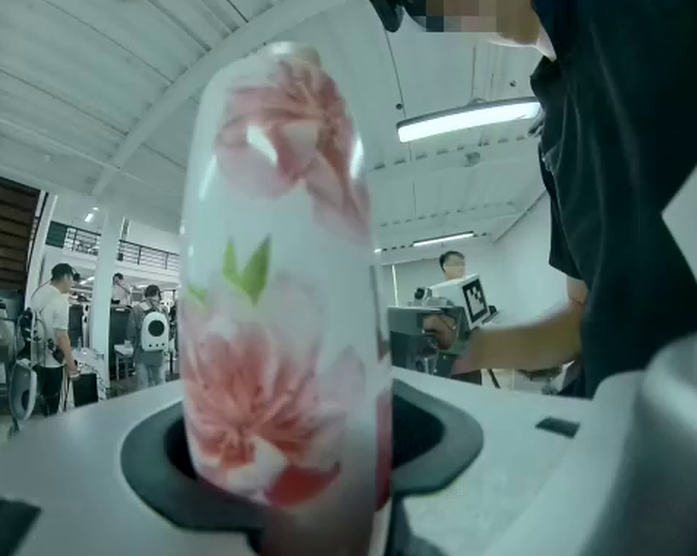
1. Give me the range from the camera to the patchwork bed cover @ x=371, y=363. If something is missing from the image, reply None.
None
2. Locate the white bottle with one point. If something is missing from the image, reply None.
x=284, y=286
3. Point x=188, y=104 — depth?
Maybe 1.16 meters.
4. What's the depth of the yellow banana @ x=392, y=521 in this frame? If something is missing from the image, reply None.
None
